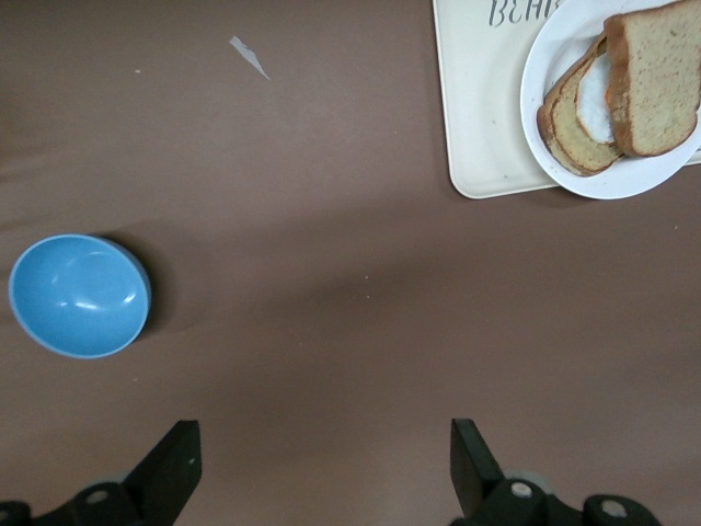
Your fingertips get to the blue bowl @ (79, 294) if you move the hand 11.8in left, 0.2in up and 12.3in forward.
